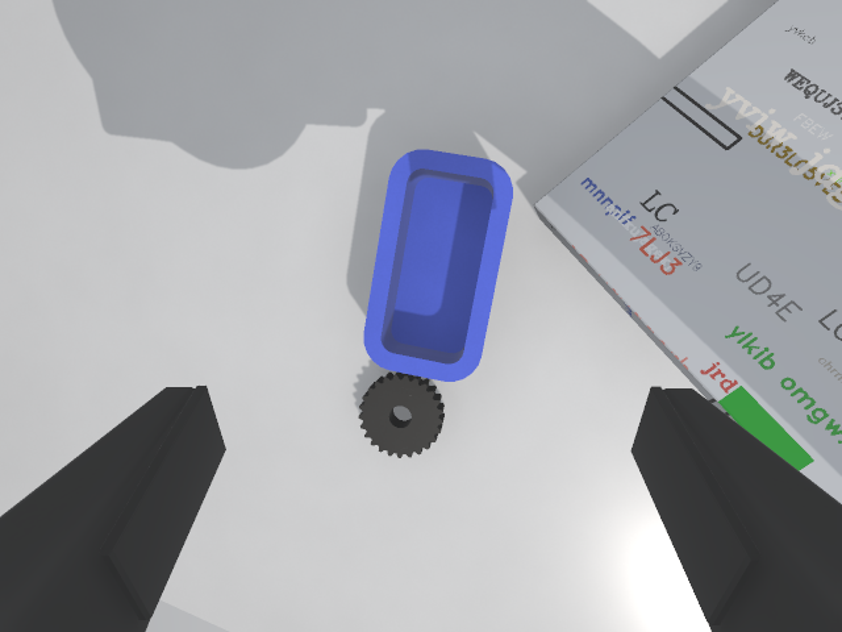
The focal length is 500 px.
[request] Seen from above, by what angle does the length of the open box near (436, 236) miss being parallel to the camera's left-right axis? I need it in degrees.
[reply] About 80°
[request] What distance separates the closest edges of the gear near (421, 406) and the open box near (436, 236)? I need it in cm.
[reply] About 0.5 cm
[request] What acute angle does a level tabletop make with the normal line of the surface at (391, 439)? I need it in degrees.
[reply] About 90°
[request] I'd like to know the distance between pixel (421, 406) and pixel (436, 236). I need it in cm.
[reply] About 6.4 cm
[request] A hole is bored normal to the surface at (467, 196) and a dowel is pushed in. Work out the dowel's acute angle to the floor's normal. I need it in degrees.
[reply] About 0°
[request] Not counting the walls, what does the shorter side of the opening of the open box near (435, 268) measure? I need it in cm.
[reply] About 2.9 cm
